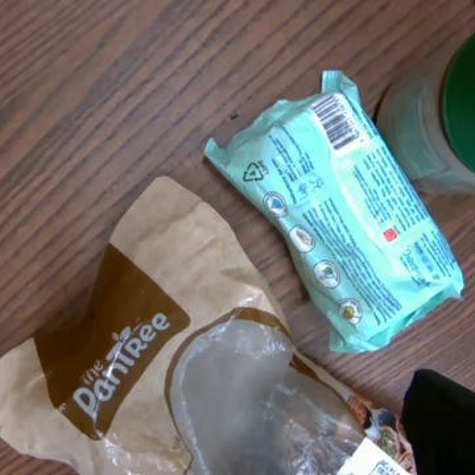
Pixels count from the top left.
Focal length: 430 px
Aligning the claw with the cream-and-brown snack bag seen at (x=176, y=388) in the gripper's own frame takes 0.6 cm to the left and 8.6 cm down.
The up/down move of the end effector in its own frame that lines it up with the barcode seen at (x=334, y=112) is 3.7 cm up.
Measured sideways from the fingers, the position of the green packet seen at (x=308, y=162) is 5.5 cm to the right.
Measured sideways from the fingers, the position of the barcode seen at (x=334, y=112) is 6.8 cm to the right.
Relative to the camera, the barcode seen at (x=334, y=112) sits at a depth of 20.1 cm.
